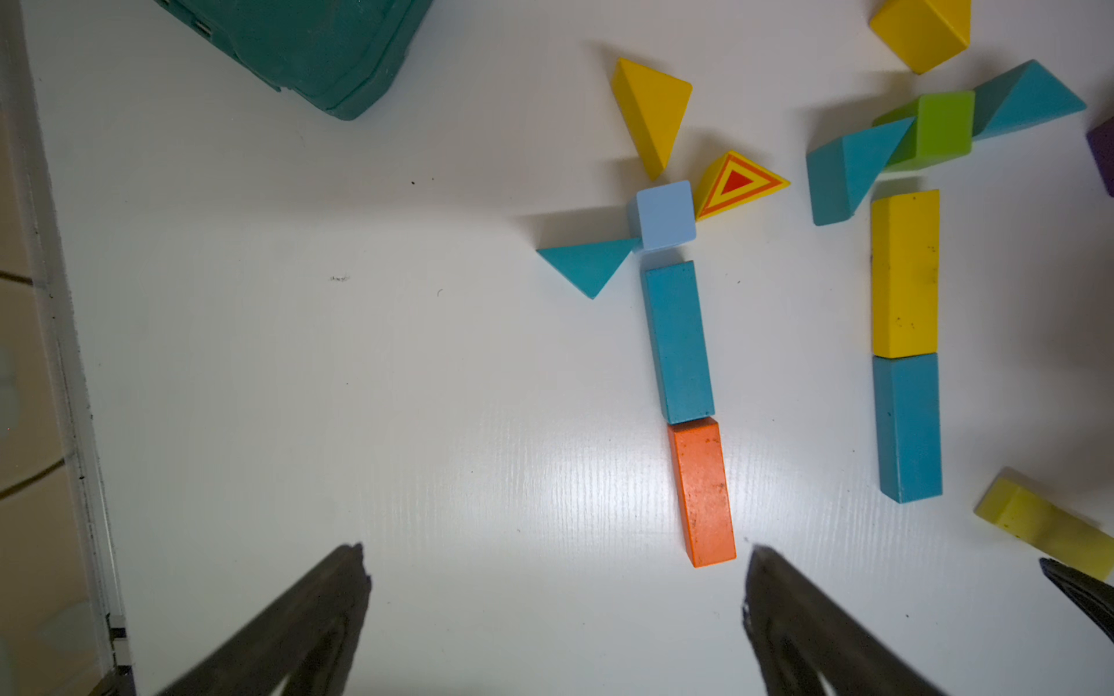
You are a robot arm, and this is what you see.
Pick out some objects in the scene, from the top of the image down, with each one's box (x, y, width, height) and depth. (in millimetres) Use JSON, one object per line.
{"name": "yellow cube block", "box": [870, 0, 101, 74], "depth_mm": 209}
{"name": "green plastic case", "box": [155, 0, 277, 120], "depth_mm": 182}
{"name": "yellow triangular block", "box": [612, 58, 80, 122], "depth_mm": 203}
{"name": "green cube block", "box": [873, 90, 102, 81], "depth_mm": 205}
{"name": "blue triangular block", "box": [806, 118, 108, 108], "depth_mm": 212}
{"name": "yellow triangular block", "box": [694, 151, 96, 70], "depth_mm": 209}
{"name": "blue rectangular block", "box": [627, 181, 69, 71], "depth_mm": 210}
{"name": "yellow rectangular block", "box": [872, 191, 68, 167], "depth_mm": 228}
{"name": "blue triangular block", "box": [538, 238, 102, 61], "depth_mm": 213}
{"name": "blue rectangular block", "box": [643, 262, 71, 163], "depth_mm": 231}
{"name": "blue rectangular block", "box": [873, 353, 69, 150], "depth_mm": 241}
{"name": "orange rectangular block", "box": [668, 418, 68, 149], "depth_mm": 243}

